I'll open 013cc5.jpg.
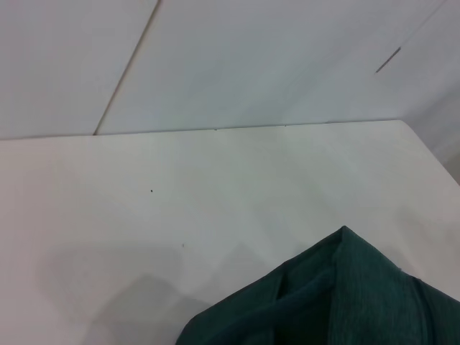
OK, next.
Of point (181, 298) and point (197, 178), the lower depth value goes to point (181, 298).
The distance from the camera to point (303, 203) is 51.1 centimetres.
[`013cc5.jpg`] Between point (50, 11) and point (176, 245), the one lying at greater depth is point (176, 245).
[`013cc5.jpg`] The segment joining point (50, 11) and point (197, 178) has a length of 21.4 centimetres.
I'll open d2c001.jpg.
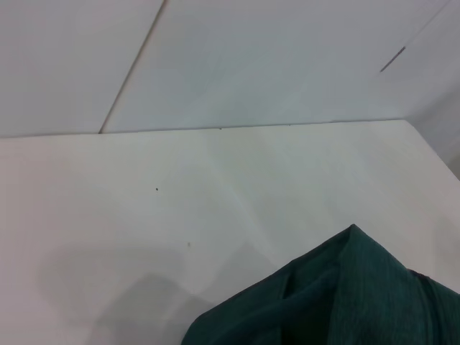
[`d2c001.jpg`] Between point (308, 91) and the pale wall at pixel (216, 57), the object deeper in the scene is point (308, 91).
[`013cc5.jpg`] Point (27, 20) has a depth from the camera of 26.9 centimetres.
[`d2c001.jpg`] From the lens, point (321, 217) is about 50.4 centimetres away.
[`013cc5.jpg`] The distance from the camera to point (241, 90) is 46.0 centimetres.
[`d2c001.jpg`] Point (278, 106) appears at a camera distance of 53.0 centimetres.
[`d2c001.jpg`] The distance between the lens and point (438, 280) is 55.1 centimetres.
